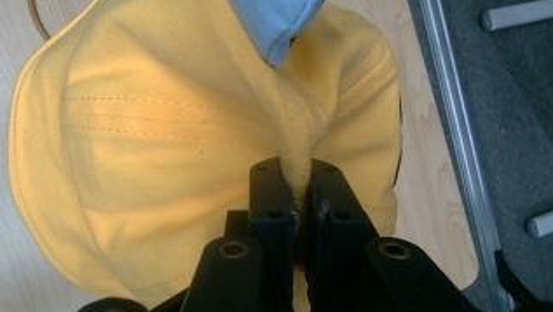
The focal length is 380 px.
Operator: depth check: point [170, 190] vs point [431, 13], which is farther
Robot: Point [431, 13].
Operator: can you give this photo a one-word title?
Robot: fabric
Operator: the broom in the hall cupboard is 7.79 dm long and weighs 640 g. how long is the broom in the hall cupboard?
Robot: the broom in the hall cupboard is 7.79 dm long.
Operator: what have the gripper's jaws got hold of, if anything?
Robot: they're pinching a fold of yellow fabric.
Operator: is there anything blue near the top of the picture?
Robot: yes, there is
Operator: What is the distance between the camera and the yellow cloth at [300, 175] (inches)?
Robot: 4.0 inches.
